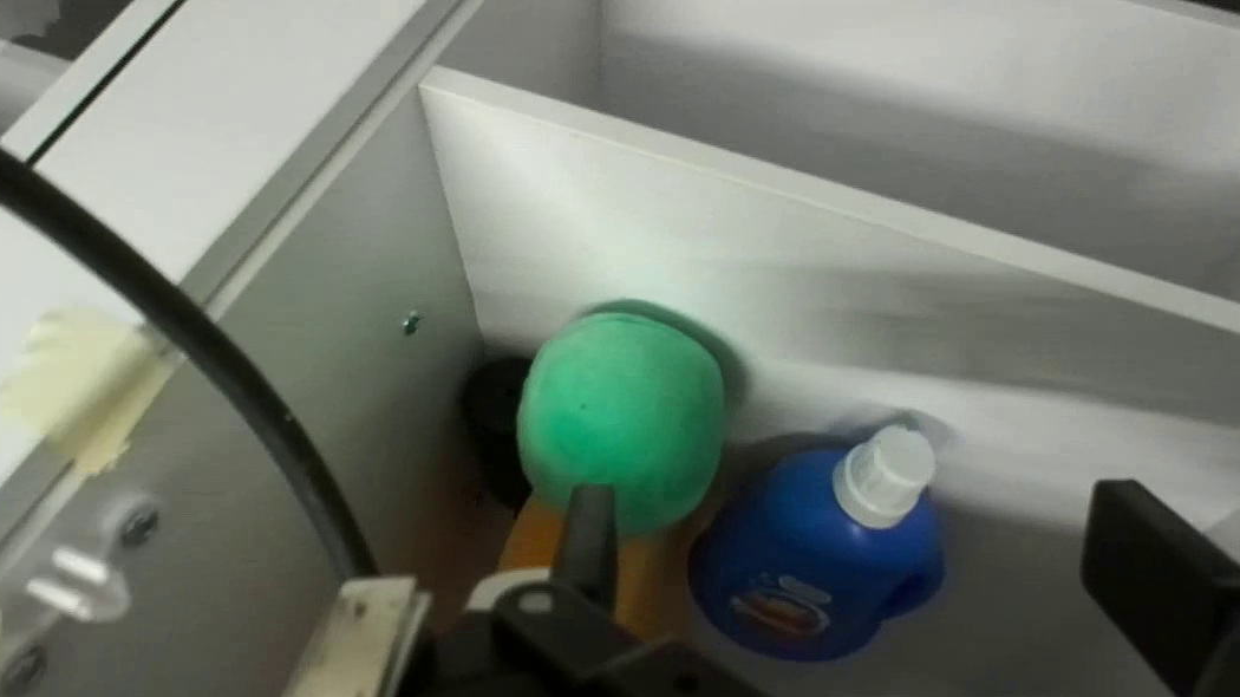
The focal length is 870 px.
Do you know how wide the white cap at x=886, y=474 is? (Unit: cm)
2.4 cm

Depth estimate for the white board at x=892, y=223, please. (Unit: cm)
20.4 cm

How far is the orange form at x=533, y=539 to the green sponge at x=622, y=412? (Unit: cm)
6.7 cm

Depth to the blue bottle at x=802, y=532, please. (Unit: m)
0.271 m

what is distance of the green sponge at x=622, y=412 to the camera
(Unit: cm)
23.6 cm

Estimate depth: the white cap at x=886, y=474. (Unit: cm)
24.2 cm

